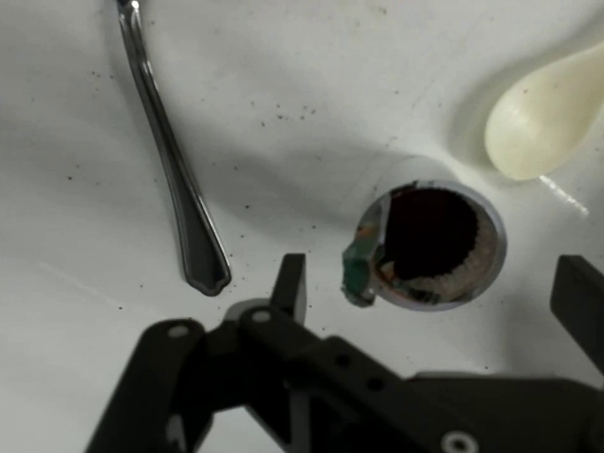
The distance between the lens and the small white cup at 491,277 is 5.9 inches.
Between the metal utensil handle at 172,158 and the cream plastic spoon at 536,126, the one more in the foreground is the cream plastic spoon.
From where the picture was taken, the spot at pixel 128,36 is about 6.9 inches away.
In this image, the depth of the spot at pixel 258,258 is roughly 8.4 inches.
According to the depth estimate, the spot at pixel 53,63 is 7.4 inches from the camera.
